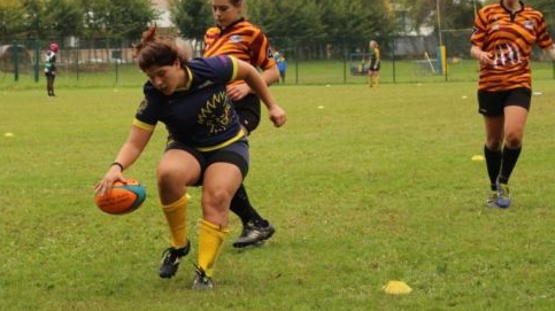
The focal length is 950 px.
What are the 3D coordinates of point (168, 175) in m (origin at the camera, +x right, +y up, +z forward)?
(-0.64, -0.12, 5.63)

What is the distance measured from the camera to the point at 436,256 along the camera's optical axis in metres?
6.25

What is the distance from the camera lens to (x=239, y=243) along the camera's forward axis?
22.1 ft

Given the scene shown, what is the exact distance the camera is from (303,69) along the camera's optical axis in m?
45.4

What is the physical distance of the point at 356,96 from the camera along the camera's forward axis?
91.2ft

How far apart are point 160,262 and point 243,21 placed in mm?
1930

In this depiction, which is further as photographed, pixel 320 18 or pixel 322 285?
pixel 320 18

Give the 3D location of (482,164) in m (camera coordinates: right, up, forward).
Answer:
(2.33, -0.10, 10.85)

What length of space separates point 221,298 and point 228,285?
1.13 ft

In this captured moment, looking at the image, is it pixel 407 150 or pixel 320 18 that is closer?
pixel 407 150

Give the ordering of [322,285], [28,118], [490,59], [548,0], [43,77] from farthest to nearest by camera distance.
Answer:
[548,0]
[43,77]
[28,118]
[490,59]
[322,285]

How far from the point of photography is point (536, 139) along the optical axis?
13404 millimetres

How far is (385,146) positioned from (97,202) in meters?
7.97

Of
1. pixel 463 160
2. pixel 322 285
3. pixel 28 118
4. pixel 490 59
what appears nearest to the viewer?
pixel 322 285

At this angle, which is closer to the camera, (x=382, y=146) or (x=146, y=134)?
(x=146, y=134)

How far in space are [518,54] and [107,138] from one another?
874cm

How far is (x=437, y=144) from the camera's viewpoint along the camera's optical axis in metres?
13.2

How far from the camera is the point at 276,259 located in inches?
249

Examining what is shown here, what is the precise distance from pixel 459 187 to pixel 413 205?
115cm

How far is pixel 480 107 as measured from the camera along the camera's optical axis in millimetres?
8366

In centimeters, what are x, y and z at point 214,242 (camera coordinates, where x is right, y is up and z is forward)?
(-37, -52, 563)

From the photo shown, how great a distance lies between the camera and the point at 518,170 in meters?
10.3

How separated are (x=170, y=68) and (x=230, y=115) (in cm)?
69
